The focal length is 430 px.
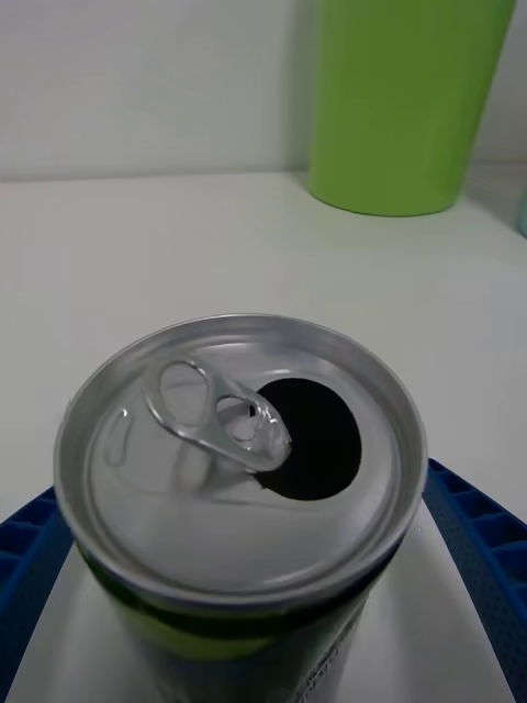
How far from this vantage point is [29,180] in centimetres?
46.7

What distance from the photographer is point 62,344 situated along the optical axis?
0.242 m

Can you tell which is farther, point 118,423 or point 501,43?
point 501,43

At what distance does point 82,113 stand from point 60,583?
451 mm

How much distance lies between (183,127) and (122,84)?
2.75 inches

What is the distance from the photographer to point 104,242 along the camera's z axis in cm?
34.7

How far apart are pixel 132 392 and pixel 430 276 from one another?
0.920 ft

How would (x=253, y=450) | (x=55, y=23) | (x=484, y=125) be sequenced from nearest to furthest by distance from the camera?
(x=253, y=450), (x=55, y=23), (x=484, y=125)

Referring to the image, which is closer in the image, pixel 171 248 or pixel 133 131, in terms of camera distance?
pixel 171 248

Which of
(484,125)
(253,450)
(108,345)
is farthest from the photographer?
(484,125)

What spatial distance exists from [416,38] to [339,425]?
0.354 m

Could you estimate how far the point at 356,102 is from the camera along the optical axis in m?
0.350

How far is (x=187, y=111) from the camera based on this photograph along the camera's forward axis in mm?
448

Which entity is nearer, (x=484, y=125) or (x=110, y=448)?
(x=110, y=448)

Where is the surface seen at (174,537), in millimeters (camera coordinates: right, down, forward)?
(-11, 23, 53)

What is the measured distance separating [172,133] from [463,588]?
47.5 centimetres

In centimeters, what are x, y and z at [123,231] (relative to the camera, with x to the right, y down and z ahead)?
(-11.7, -10.4, 36.5)

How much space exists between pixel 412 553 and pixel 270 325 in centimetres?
11.4

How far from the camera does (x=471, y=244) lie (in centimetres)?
34.7

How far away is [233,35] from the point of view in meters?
0.415

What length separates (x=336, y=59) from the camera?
0.344m

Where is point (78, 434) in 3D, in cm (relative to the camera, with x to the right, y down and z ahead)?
(-2.7, 1.2, 6.2)

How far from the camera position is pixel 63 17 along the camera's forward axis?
39.1 cm
